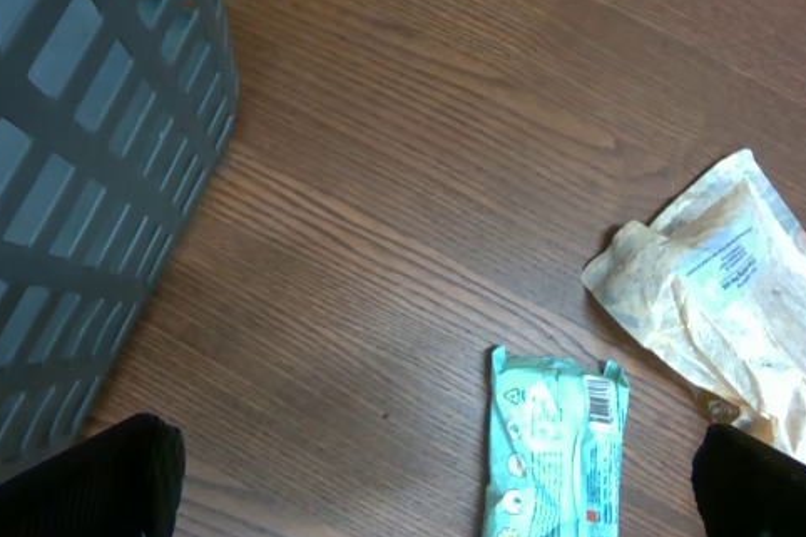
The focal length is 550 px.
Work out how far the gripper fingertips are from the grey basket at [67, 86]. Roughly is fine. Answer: 13 cm, roughly.
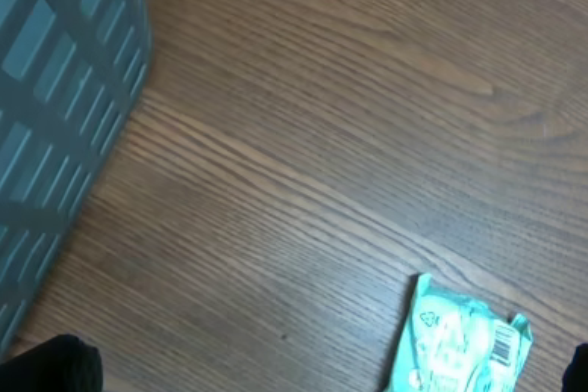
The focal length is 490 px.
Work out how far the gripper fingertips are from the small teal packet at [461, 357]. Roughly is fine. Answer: 22 cm, roughly.
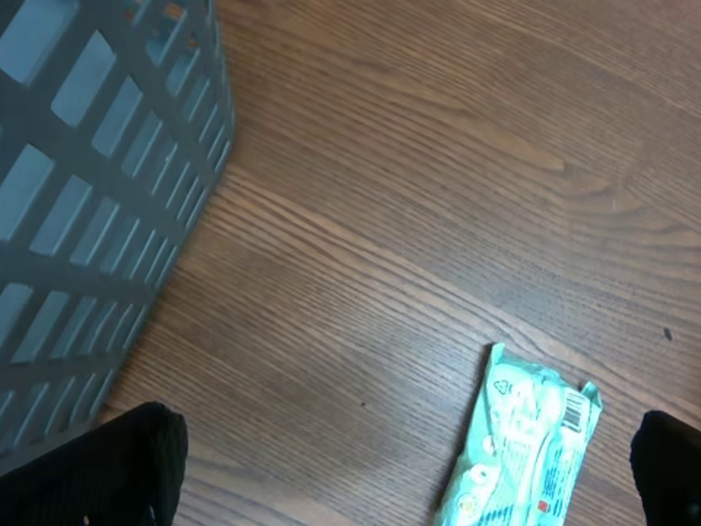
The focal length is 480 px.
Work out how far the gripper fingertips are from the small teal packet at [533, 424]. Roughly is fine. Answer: 22 cm, roughly.
